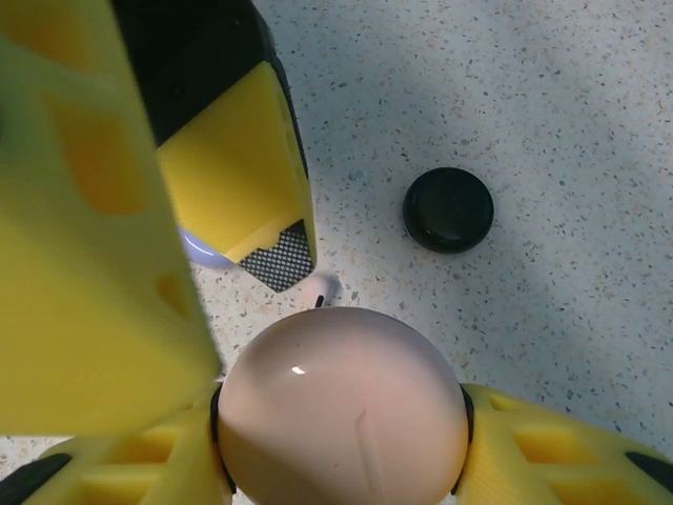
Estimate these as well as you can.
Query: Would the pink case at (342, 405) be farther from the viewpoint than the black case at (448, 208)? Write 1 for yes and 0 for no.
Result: 0
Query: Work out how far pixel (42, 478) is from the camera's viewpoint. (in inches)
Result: 2
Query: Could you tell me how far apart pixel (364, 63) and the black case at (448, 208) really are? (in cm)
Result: 12
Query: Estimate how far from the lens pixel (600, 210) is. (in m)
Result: 0.24
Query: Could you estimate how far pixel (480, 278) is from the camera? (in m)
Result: 0.23
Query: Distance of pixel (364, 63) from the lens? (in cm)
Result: 27
